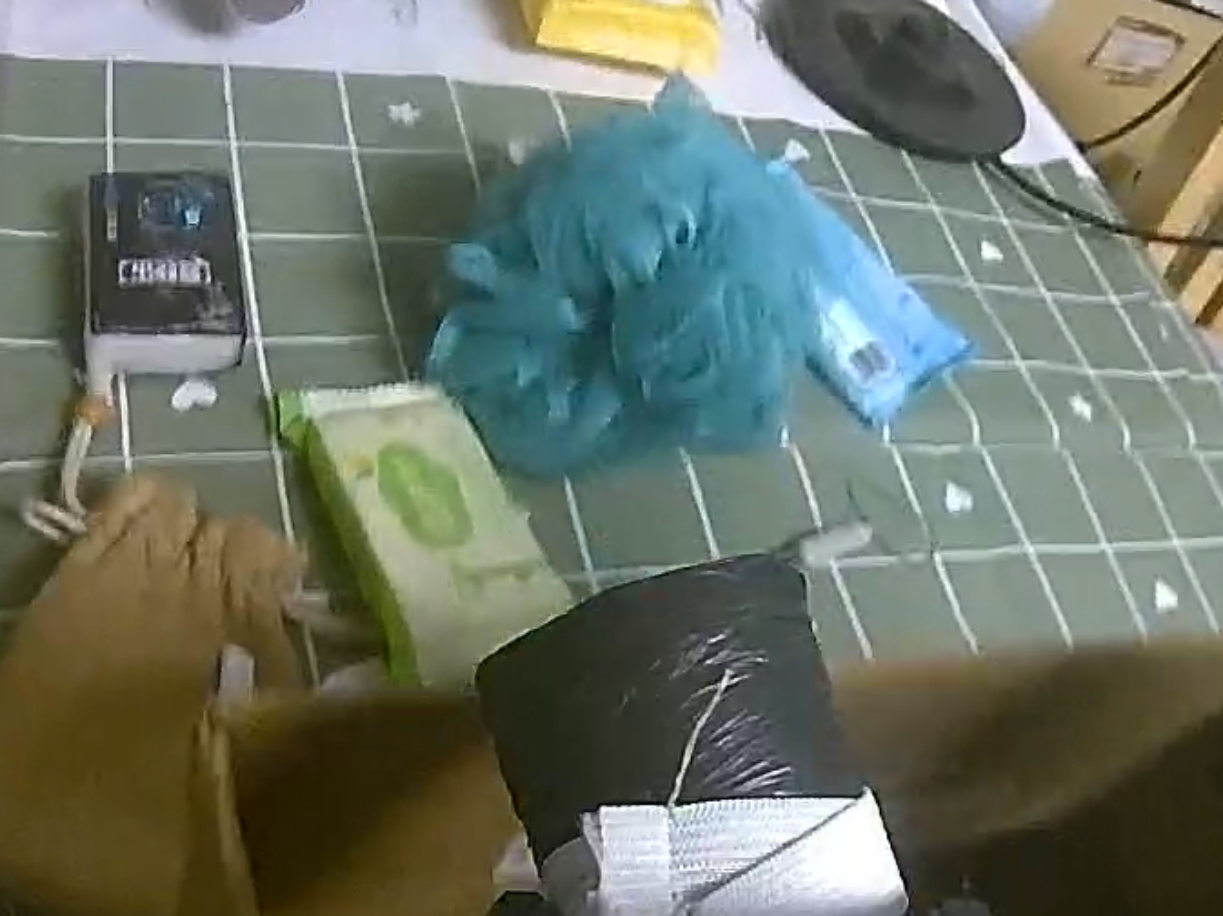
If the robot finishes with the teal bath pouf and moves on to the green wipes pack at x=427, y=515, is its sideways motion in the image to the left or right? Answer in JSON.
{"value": "left"}
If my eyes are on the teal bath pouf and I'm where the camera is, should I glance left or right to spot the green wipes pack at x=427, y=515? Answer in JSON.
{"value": "left"}
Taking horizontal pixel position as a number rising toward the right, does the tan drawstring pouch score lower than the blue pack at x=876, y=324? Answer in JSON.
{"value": "yes"}
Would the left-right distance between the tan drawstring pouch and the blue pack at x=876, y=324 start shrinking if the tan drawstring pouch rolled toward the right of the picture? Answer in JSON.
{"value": "yes"}
